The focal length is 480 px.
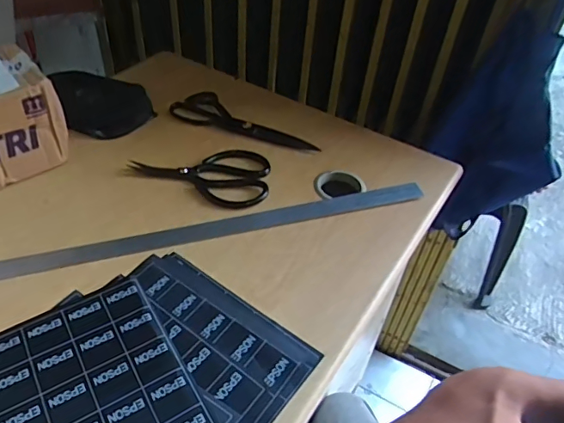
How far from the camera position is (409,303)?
1.160 metres

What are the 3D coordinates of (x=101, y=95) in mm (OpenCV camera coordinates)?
(-280, -180, 729)

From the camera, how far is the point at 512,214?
132.4 cm

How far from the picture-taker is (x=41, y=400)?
0.414 metres

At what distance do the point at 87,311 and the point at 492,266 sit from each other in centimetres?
132.3

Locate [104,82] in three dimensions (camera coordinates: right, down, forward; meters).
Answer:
(-0.281, -0.203, 0.742)

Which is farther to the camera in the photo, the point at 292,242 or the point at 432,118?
the point at 432,118

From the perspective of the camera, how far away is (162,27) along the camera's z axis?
1039 mm

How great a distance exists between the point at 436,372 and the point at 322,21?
94.0 cm

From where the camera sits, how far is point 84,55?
1.123 m

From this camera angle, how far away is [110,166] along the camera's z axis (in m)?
0.642

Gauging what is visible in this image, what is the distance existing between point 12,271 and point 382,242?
0.434m

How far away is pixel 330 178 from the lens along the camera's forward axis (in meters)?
0.663

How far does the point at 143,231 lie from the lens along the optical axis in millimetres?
571

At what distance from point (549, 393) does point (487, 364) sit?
112.1 cm

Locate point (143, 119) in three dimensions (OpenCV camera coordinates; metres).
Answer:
(-0.212, -0.141, 0.719)

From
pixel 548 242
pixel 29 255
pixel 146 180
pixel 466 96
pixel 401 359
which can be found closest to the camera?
pixel 29 255

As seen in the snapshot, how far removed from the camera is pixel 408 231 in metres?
0.610

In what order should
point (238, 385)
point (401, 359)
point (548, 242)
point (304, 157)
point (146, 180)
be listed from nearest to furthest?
point (238, 385) < point (146, 180) < point (304, 157) < point (401, 359) < point (548, 242)

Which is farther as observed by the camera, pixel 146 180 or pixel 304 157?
pixel 304 157

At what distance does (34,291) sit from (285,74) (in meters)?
0.643

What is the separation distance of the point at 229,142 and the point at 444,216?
0.397 meters
